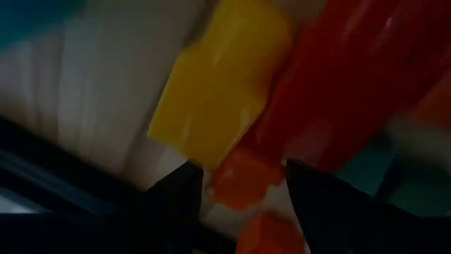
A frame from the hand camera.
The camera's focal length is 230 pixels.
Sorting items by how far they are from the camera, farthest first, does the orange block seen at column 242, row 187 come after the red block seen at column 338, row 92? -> No
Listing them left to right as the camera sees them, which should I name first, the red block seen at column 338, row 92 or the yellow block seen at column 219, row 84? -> The yellow block
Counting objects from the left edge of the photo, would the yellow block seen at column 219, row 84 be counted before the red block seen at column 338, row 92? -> Yes
